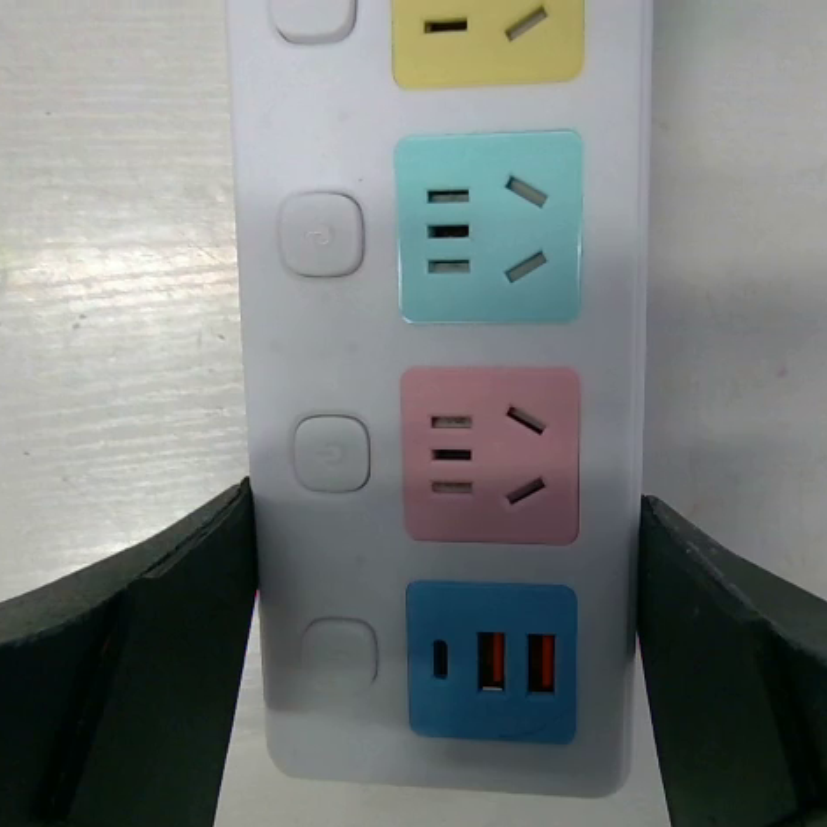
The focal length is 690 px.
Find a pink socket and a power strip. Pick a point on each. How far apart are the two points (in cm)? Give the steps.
Pink socket: at (492, 434), depth ~ 12.1 cm
Power strip: at (441, 153), depth ~ 11.5 cm
Difference in the image plane ~ 4.8 cm
Depth difference = 12.1 - 11.5 = 0.6 cm
Straight-line distance = sqrt(difference in the image plane**2 + depth difference**2) = sqrt(4.8**2 + 0.6**2) = 4.8 cm
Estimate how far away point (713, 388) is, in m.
0.17
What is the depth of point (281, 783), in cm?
17.9
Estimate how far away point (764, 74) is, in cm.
16.4
